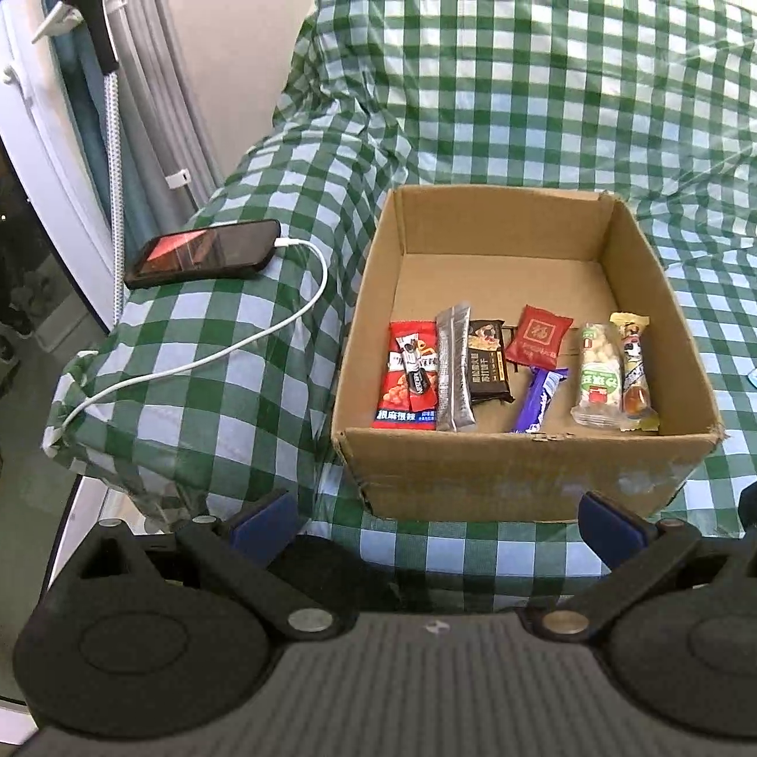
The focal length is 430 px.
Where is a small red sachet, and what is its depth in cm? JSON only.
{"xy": [538, 338], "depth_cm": 43.6}
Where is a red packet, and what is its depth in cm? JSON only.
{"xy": [408, 379], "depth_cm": 40.3}
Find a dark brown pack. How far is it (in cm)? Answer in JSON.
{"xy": [488, 364], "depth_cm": 40.9}
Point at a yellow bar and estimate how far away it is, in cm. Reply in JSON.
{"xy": [634, 373], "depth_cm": 37.2}
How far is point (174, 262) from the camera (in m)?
0.339
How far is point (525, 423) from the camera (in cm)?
35.4
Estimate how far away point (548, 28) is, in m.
0.495
